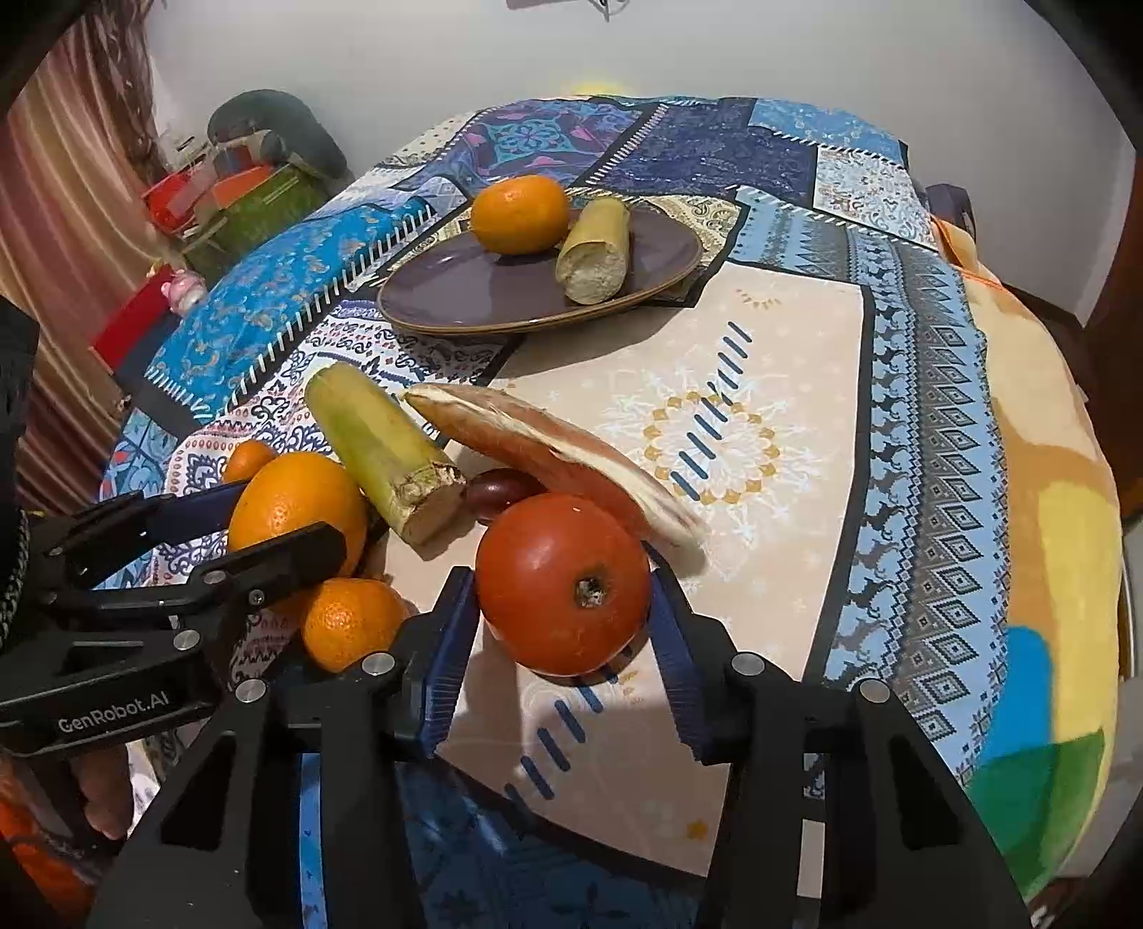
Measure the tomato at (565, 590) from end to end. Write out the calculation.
Physical size ≈ 4.8 cm
Edge pixels: (485, 532), (634, 640)
Size in pixels = √((634 − 485)² + (640 − 532)²) = 184 px
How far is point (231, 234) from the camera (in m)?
0.956
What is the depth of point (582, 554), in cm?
10.3
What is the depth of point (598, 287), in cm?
20.4
